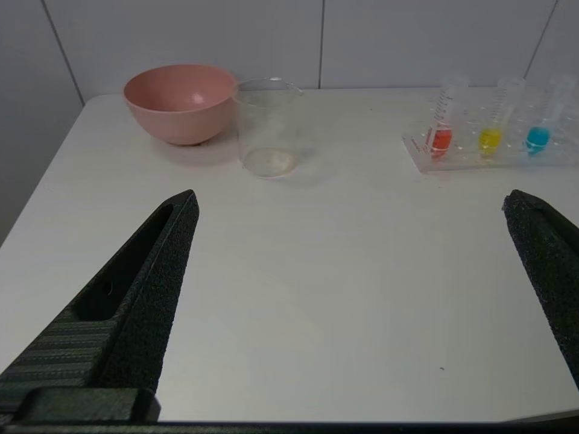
camera-to-spot at column 555, row 310 distance:
9cm
the spot at column 16, row 97 distance to camera:
67cm
the spot at column 16, row 97 to the spot at column 382, row 286 straight line:
66cm
